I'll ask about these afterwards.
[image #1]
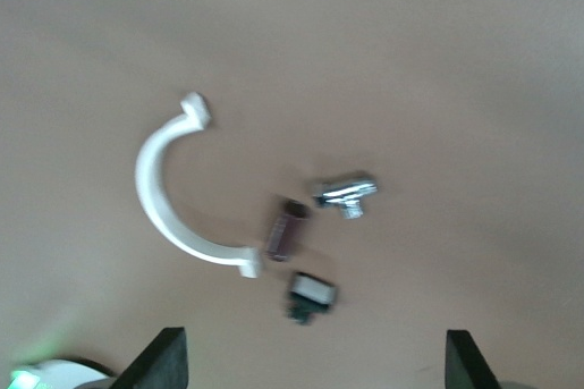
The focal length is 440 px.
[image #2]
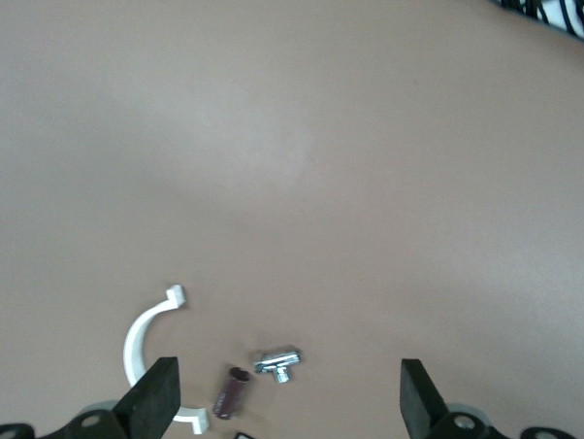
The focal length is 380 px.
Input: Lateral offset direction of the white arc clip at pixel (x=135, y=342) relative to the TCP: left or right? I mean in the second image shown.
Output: left
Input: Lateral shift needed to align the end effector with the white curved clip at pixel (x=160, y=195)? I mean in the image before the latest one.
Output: 185 millimetres to the left
